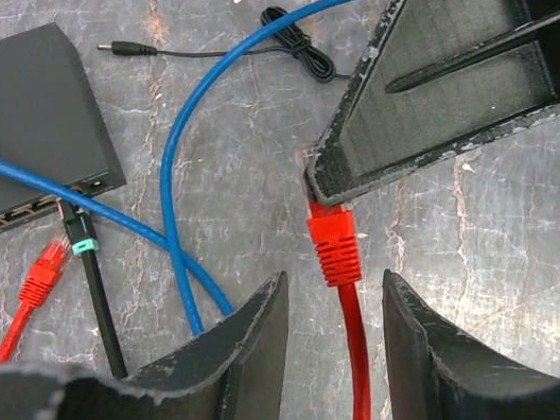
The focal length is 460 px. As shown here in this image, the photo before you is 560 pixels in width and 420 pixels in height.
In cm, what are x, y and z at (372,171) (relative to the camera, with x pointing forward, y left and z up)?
(13.0, -2.7, 1.1)

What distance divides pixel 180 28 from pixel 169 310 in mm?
181

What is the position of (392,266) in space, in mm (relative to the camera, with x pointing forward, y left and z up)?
(259, -66, -33)

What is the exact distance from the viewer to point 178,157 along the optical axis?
0.288 m

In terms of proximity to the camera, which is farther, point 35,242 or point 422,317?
point 35,242

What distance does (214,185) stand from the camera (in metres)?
0.281

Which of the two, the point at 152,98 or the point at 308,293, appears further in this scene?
the point at 152,98

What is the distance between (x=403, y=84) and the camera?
0.412ft

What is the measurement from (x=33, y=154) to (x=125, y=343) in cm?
11.3

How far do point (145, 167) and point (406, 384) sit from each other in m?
0.234

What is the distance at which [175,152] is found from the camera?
28.9cm

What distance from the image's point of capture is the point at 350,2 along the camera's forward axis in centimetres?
31.1

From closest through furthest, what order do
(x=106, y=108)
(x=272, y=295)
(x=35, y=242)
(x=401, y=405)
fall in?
(x=401, y=405) → (x=272, y=295) → (x=35, y=242) → (x=106, y=108)

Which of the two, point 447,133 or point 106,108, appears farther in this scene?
point 106,108

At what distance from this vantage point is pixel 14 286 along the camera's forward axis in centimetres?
27.3

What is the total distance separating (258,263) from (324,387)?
0.078 metres

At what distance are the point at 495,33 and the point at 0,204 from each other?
0.251m

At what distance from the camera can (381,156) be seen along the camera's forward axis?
0.129m

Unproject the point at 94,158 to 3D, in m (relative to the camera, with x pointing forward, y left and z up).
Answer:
(0.265, 0.099, 0.027)

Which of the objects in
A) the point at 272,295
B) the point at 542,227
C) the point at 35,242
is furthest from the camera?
the point at 35,242

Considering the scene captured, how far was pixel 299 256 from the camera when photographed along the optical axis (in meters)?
0.265

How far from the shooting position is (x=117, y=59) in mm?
309

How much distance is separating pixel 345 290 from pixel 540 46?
0.301 ft
